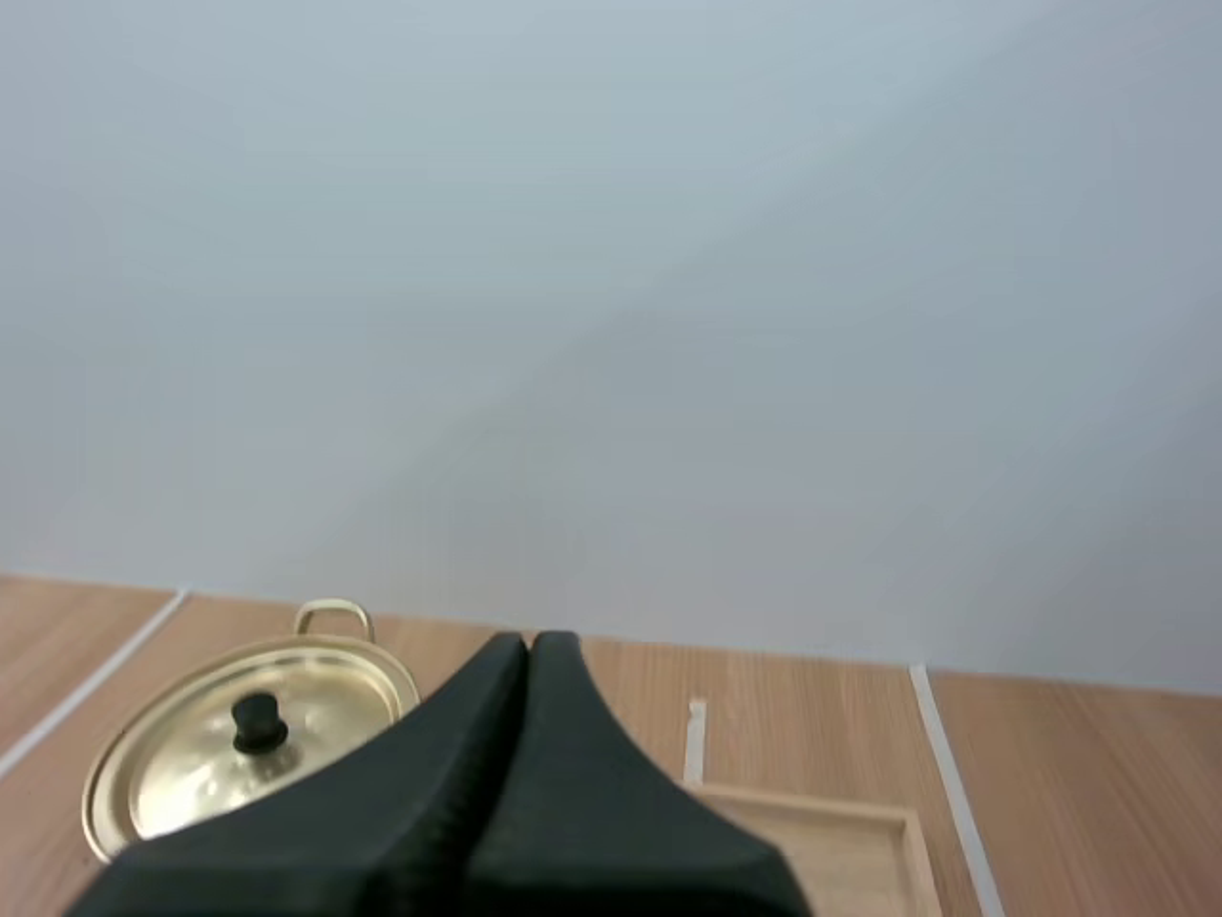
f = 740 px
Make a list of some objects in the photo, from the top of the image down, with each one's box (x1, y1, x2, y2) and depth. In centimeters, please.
gold pot with lid: [82, 600, 420, 862], 38.6 cm
wooden tray: [689, 785, 941, 917], 41.1 cm

